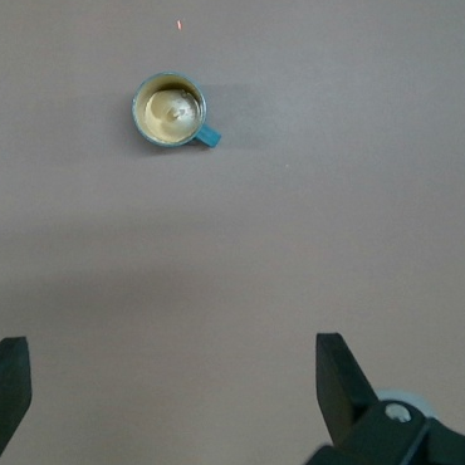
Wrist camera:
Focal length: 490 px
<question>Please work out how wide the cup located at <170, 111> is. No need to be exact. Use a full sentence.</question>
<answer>The cup located at <170, 111> measures 88 millimeters across.</answer>
